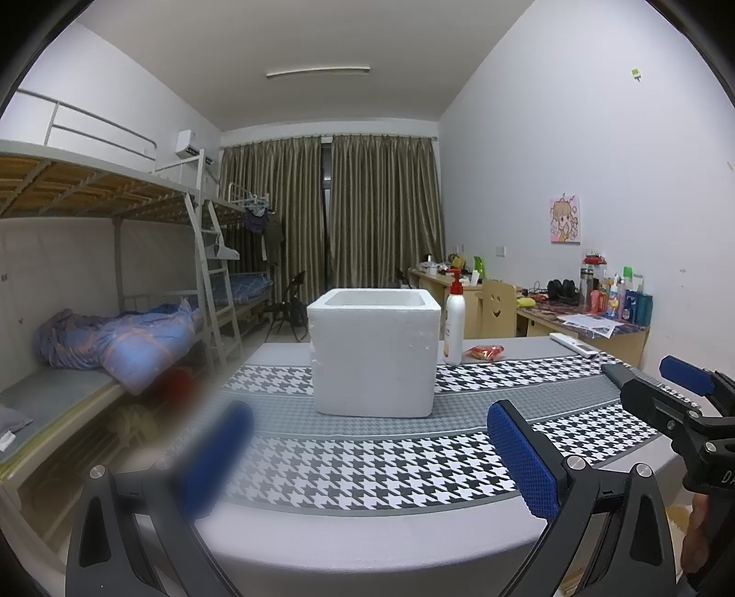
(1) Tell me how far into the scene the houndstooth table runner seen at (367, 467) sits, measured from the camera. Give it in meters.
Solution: 0.289 m
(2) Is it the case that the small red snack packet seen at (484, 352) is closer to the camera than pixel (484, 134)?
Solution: yep
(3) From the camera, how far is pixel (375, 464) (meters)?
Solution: 0.295 m
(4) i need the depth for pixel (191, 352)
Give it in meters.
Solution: 2.128 m
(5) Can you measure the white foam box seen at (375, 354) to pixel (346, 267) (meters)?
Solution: 3.707 m
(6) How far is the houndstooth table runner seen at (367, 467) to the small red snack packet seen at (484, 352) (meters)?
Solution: 0.413 m
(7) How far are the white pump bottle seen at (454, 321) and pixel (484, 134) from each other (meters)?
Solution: 2.777 m
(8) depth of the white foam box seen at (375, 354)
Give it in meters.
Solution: 0.369 m
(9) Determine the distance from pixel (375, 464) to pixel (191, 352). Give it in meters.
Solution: 2.418 m
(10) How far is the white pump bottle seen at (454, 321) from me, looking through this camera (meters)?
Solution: 0.554 m
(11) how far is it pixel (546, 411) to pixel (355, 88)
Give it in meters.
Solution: 3.881 m
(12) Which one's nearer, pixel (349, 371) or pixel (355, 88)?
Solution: pixel (349, 371)
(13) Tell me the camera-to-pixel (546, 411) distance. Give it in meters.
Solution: 0.374 m
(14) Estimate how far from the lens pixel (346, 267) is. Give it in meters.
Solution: 3.977 m
